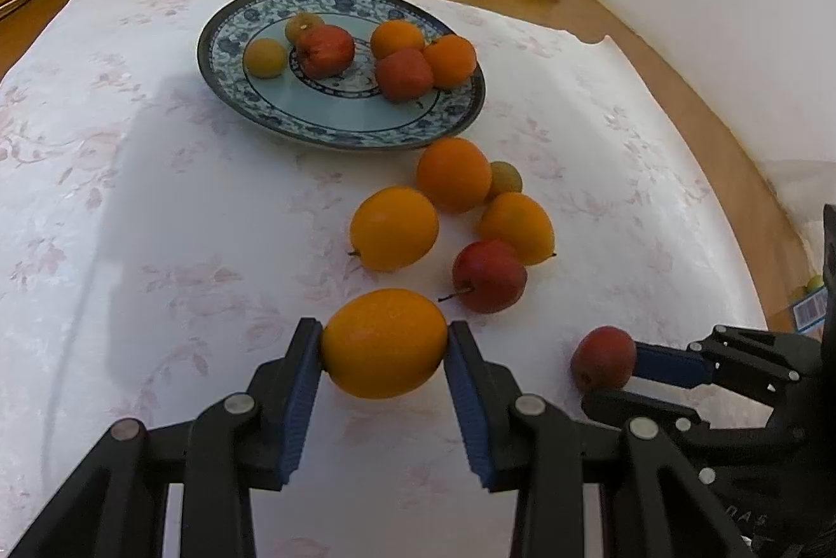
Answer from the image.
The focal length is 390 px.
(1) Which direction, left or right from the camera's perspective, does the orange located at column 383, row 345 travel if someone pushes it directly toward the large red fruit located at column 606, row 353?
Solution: Right
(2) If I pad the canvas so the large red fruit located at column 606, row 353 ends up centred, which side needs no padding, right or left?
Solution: Left
